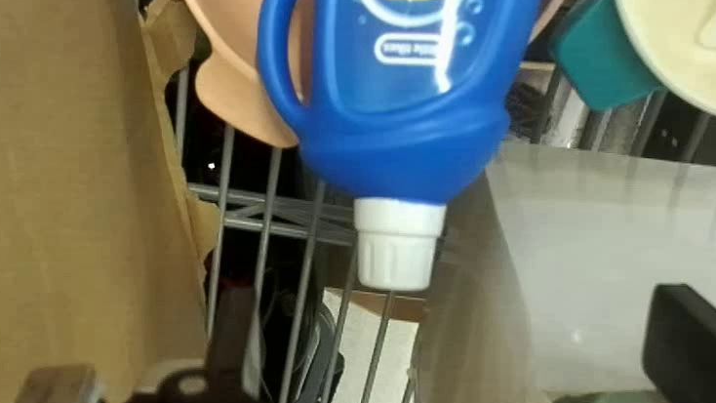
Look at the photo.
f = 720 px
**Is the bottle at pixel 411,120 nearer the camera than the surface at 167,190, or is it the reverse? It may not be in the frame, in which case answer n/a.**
The bottle at pixel 411,120

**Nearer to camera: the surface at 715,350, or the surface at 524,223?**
The surface at 715,350

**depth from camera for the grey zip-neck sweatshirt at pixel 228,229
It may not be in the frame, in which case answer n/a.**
n/a

